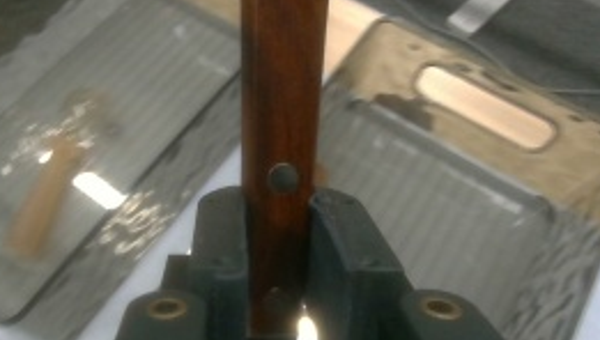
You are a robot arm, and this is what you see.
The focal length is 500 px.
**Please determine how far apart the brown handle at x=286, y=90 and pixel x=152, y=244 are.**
Estimated: 23.5 cm.

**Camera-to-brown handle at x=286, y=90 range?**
About 8.0 cm.

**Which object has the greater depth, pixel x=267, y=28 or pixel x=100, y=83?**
Pixel x=100, y=83 is the farther one.

